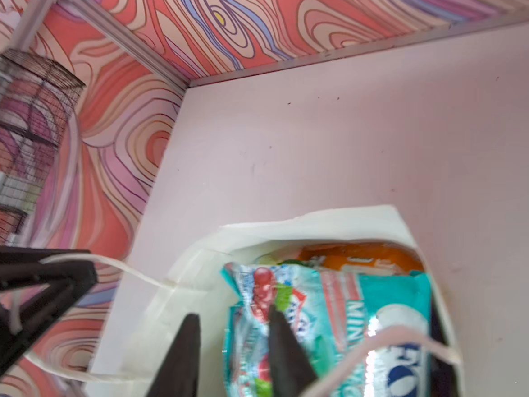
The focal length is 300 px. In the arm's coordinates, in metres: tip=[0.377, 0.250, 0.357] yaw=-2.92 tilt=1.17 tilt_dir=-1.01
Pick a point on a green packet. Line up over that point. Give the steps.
Green packet: pixel (334, 306)
Spot straight below the gripper: (425, 357)
Gap right in the picture ≈ -0.014 m
Gap up in the picture ≈ 0.024 m
Picture right, in the arm's axes = (cos(yaw), sin(yaw)) = (cos(-2.92), sin(-2.92)) = (-0.976, -0.220)
Picture up, in the arm's axes = (-sin(yaw), cos(yaw)) = (0.220, -0.976)
Move = gap right * picture right + gap up * picture up = -0.014 * (-0.976, -0.220) + 0.024 * (0.220, -0.976) = (0.019, -0.020) m
Target = tip + move = (0.377, 0.250) + (0.019, -0.020) = (0.396, 0.230) m
Distance to move = sqrt(0.019^2 + (-0.020)^2) = 0.028 m
Lined up before the move (within 0.02 m)? 0.028 >= 0.02, so no
